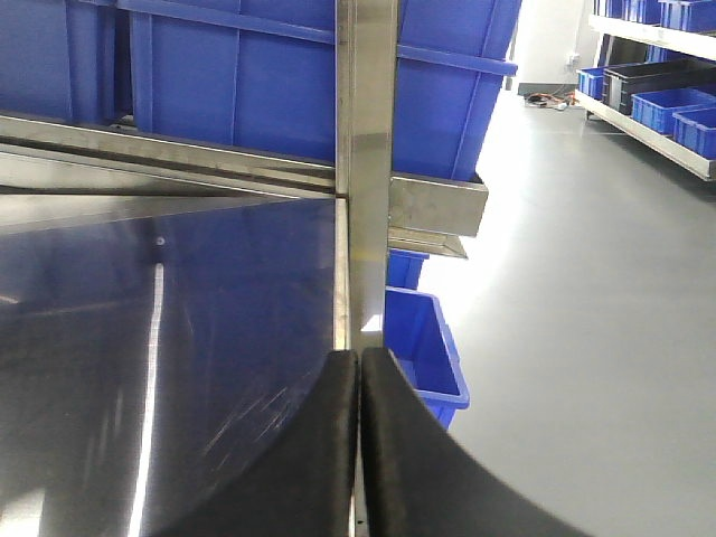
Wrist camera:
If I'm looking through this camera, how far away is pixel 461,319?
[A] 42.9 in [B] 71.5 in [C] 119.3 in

[B] 71.5 in

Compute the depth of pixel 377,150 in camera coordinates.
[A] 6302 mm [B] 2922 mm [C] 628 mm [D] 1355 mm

[C] 628 mm

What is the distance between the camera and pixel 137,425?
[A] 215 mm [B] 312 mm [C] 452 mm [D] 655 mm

[B] 312 mm

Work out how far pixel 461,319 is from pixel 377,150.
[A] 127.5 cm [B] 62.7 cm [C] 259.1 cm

[A] 127.5 cm

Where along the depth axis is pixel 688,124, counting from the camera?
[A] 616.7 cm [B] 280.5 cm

[B] 280.5 cm

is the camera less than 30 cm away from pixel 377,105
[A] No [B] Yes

[A] No

